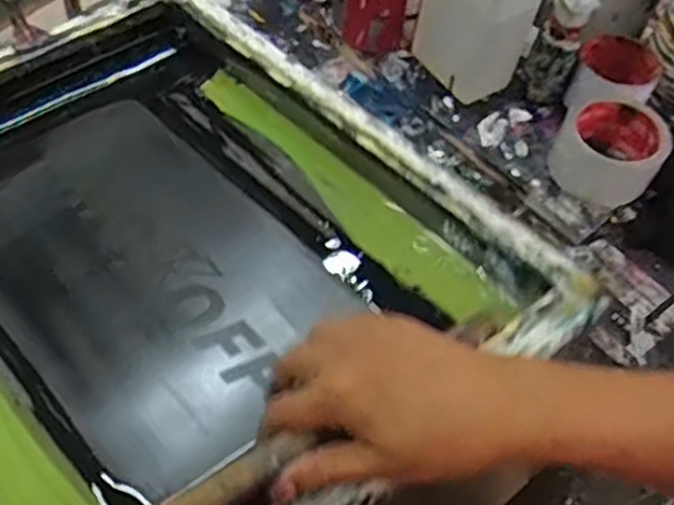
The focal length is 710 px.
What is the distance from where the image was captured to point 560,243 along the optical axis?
67.0cm

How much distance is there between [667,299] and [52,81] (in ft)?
2.029

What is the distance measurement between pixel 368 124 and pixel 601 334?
0.887ft

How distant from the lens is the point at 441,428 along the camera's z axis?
0.348 meters

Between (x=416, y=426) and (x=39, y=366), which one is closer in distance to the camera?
(x=416, y=426)

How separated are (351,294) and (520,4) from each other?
12.57 inches

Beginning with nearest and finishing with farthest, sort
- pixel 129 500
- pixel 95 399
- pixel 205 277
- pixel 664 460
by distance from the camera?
pixel 664 460 < pixel 129 500 < pixel 95 399 < pixel 205 277

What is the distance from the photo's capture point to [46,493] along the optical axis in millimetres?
444

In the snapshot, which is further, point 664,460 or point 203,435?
point 203,435

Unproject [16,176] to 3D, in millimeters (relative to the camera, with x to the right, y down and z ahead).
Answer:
(-295, -69, 646)

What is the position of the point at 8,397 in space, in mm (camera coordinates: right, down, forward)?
(-238, 105, 489)

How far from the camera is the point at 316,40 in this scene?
811 mm

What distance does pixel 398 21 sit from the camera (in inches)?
29.64

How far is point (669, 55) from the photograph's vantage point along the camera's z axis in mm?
740

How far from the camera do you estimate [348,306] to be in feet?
1.803

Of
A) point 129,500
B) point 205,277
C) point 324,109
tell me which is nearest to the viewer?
point 129,500

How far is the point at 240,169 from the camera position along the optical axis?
651mm

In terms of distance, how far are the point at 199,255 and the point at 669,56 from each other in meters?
0.503

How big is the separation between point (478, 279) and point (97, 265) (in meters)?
0.310

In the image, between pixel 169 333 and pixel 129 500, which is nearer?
pixel 129 500

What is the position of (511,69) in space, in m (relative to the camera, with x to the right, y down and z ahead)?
(0.171, -0.177, 0.738)

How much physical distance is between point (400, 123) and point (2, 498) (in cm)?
51.1

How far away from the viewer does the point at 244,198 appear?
627mm
